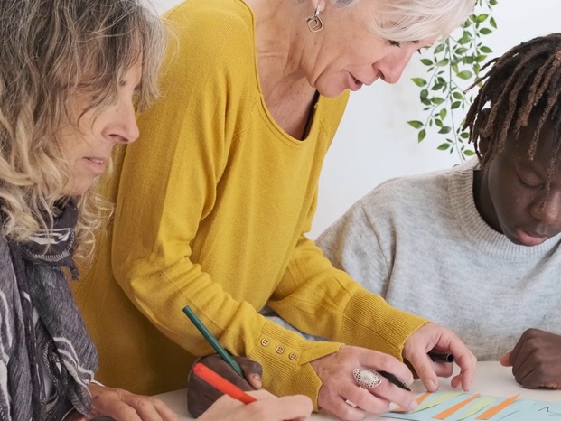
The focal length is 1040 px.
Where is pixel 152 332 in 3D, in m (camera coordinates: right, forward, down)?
(-0.19, 1.55, 0.18)

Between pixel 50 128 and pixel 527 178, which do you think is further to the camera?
pixel 527 178

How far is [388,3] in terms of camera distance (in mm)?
1384

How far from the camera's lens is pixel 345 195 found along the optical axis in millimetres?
2763

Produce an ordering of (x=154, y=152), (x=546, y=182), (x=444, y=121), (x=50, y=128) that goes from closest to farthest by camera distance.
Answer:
1. (x=50, y=128)
2. (x=154, y=152)
3. (x=546, y=182)
4. (x=444, y=121)

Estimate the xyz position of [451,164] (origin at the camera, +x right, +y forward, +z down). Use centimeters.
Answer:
(48, 289, -13)

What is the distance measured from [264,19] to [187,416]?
0.56 m

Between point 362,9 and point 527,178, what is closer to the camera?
point 362,9

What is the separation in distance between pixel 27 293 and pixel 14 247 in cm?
6

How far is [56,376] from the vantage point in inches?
48.9

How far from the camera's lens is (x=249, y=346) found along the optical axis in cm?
138

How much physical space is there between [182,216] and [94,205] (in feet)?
0.38

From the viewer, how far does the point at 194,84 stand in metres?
1.35

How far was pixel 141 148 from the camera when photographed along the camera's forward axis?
137 cm

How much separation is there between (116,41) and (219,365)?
0.46 m

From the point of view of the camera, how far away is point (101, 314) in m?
1.52

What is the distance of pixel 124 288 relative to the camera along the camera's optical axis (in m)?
1.42

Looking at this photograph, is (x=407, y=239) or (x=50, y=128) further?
(x=407, y=239)

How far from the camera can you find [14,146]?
1091 mm

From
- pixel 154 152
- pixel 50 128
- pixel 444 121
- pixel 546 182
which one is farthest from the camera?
pixel 444 121

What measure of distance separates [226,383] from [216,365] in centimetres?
18

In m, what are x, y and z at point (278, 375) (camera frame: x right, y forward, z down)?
(0.00, 1.39, 0.22)

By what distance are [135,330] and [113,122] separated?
46 centimetres
